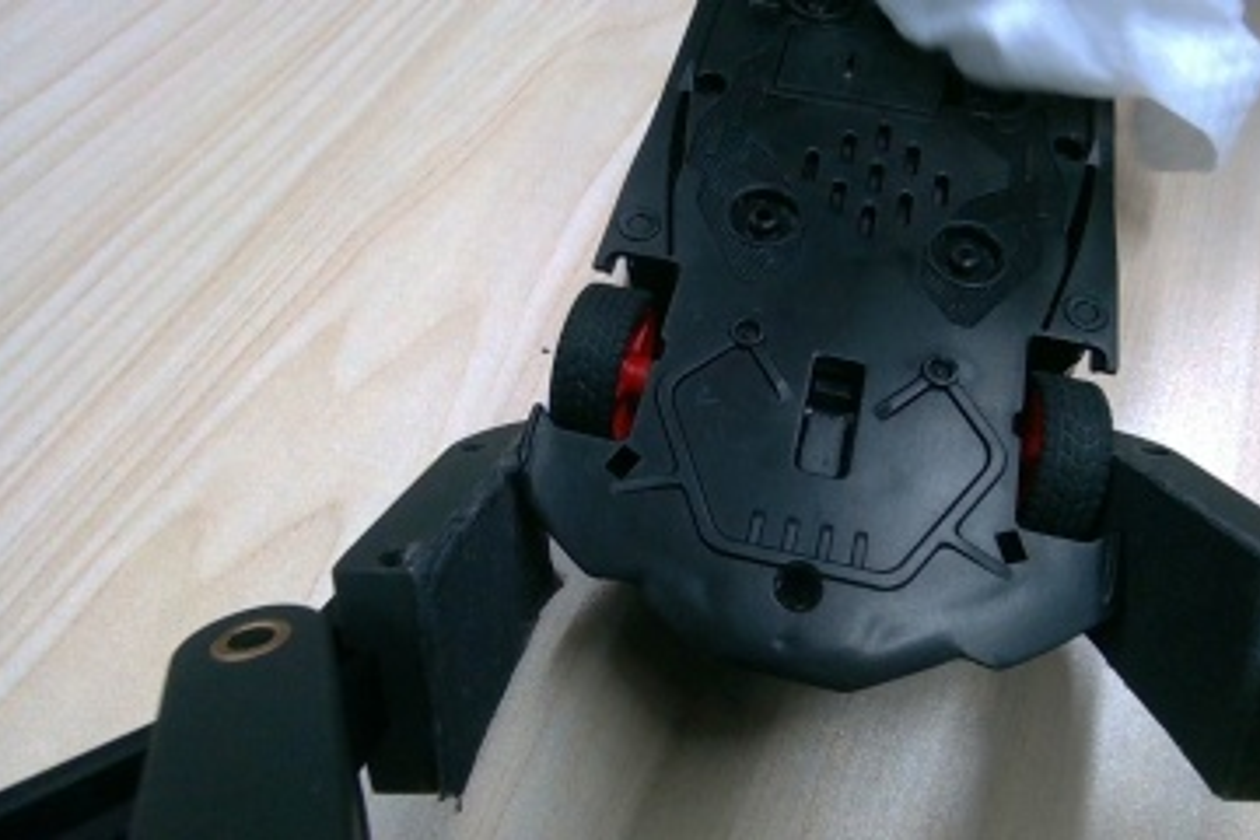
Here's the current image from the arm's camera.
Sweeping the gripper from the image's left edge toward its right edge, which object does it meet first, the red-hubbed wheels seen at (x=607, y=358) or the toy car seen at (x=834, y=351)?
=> the red-hubbed wheels
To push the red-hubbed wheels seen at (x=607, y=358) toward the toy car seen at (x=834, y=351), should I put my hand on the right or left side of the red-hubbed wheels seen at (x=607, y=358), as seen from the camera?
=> left
